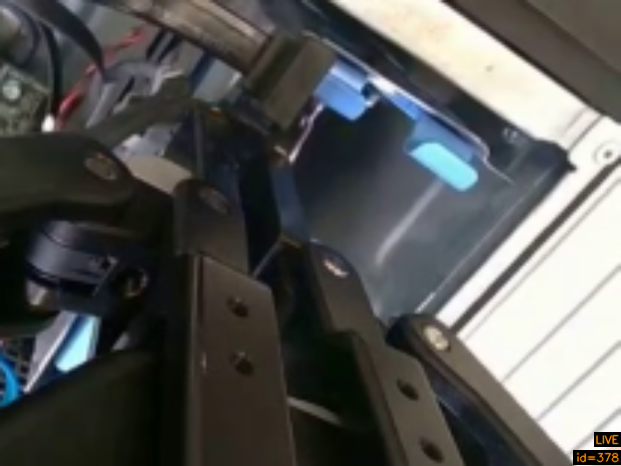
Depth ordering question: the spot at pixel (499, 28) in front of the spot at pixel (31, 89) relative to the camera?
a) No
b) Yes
b) Yes
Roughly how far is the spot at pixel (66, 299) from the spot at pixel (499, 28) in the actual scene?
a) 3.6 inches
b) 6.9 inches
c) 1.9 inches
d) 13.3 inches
a) 3.6 inches
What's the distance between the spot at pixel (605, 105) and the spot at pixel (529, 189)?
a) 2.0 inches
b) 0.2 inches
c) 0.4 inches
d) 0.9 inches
d) 0.9 inches
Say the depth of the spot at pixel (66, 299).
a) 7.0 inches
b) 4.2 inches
b) 4.2 inches
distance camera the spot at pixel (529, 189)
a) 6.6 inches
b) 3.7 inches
a) 6.6 inches
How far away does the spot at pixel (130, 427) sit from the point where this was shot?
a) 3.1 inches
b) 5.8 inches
a) 3.1 inches
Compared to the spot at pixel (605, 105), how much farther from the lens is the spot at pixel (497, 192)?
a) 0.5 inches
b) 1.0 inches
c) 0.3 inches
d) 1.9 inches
b) 1.0 inches
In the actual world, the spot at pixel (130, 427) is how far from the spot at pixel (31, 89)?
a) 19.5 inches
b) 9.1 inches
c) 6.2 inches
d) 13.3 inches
b) 9.1 inches
